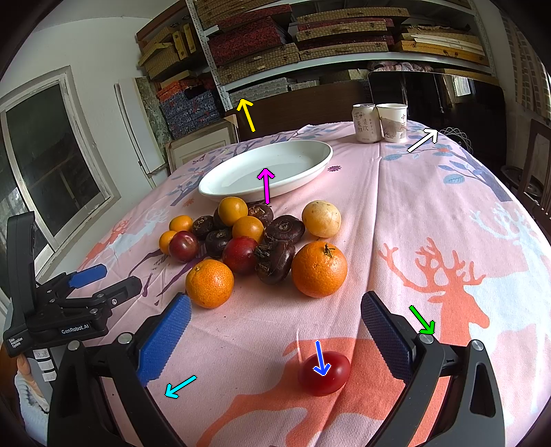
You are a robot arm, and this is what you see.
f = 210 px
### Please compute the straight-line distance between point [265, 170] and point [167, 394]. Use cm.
41.3 cm.

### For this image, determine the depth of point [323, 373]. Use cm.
9.6 cm.

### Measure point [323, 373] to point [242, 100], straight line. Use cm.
149.5 cm.

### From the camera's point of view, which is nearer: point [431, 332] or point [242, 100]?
Point [431, 332].

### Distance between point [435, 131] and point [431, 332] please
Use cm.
54.9 cm.

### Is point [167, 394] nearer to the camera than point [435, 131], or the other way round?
Point [167, 394].

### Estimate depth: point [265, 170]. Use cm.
42.8 cm.

